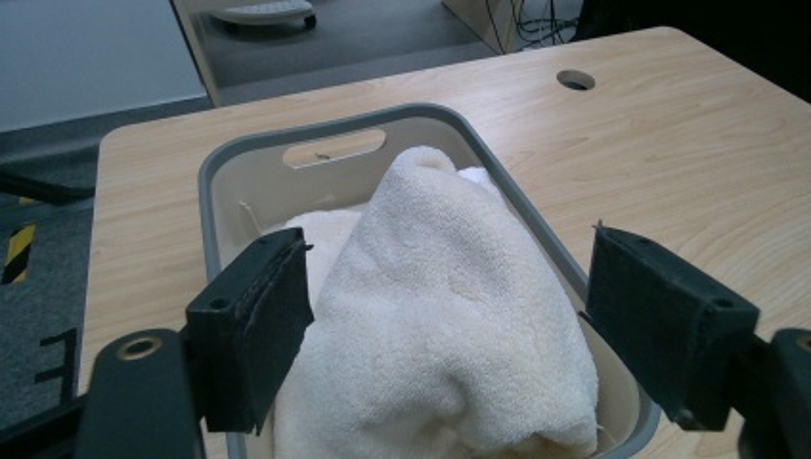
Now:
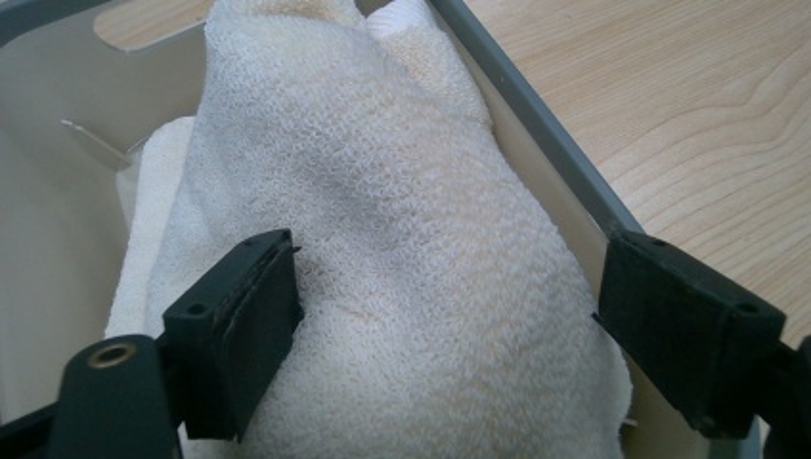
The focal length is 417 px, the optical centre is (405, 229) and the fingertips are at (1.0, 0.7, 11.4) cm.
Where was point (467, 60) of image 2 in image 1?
[507, 201]
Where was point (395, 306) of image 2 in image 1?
[491, 295]
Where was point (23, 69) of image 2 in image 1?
[237, 170]
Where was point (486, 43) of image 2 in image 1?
[519, 194]
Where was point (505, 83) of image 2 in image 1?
[528, 215]
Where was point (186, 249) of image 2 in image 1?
[357, 274]
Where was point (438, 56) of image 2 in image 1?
[498, 196]
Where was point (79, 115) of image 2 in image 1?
[250, 200]
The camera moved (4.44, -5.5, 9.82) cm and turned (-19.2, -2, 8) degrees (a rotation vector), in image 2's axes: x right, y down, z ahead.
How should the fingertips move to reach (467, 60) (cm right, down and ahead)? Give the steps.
Same point in image 1: (507, 201)
Lens distortion: small
With the camera's turn undone = (507, 201) rotated by (19.2, 2, -8) degrees = (517, 34)
Shift in x = 517 - 467 = 50 px
Pixels from centre = 517 - 405 = 112 px
Depth = (focal length * move right - pixels from centre * move ahead) / shift = (417 * 4.44 - 112 * 9.82) / 50 = (1851.48 - 1099.84) / 50 = 751.64 / 50 = 15.0 cm
Right of the camera = (x - centre x) * depth / focal length = (467 - 405) * 15.0 / 417 = 2.2 cm
Down from the camera = (y - centre y) * depth / focal length = (60 - 229) * 15.0 / 417 = -6.1 cm
Offset = (right, down, depth) - fingertips = (2.2, -6.1, 15.0) - (1.0, 0.7, 11.4) = (1.2, -6.8, 3.6) cm
Between the fingers? no
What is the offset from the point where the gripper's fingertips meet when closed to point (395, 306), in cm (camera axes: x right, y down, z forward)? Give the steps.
Same point in image 1: (491, 295)
Lens distortion: small
With the camera's turn undone = (491, 295) rotated by (19.2, 2, -8) degrees = (506, 140)
Shift in y = 140 - 306 = -166 px
Pixels from centre = 140 - 229 = -89 px
Depth = (focal length * move down - pixels from centre * move ahead) / shift = (417 * (-5.5) - (-89) * 9.82) / (-166) = (-2293.5 - (-873.98)) / (-166) = -1419.52 / (-166) = 8.6 cm
Right of the camera = (x - centre x) * depth / focal length = (395 - 405) * 8.6 / 417 = -0.2 cm
Down from the camera = (y - centre y) * depth / focal length = (306 - 229) * 8.6 / 417 = 1.6 cm
Offset = (right, down, depth) - fingertips = (-0.2, 1.6, 8.6) - (1.0, 0.7, 11.4) = (-1.2, 0.9, -2.8) cm
Between the fingers? maybe
